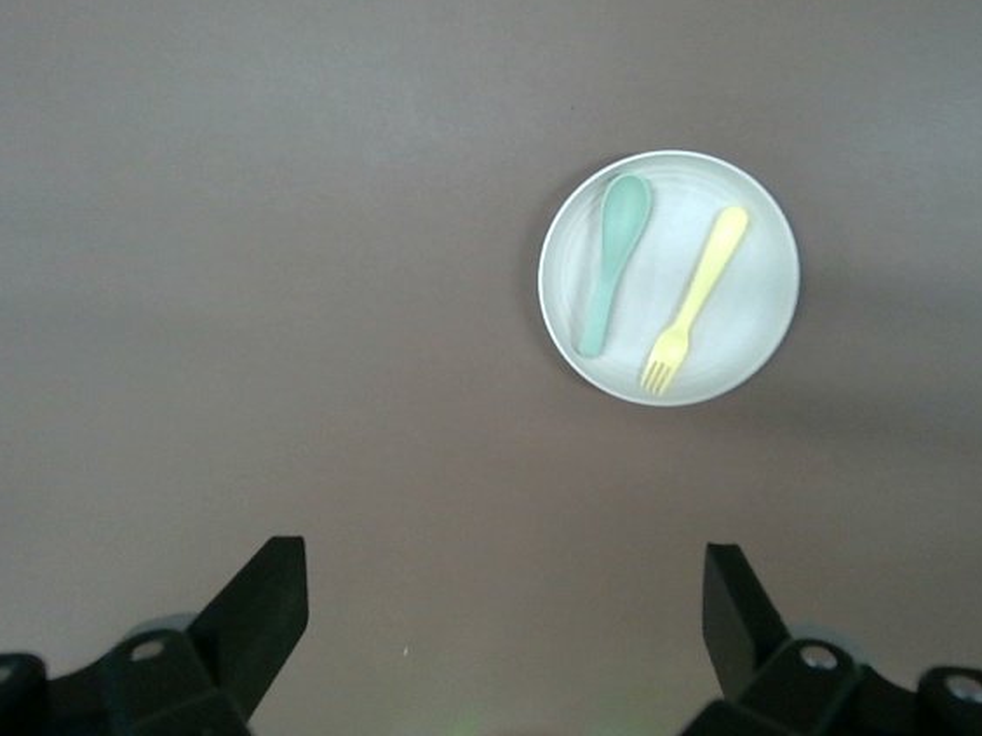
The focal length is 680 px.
Pushing the plate seen at (739, 331) from its left side in the image, would it travel toward the middle or the edge of the photo?
the edge
Turn the image a quarter turn anticlockwise: which of the fork seen at (669, 352) or the spoon seen at (625, 206) is then nearer the right-hand edge?
the fork
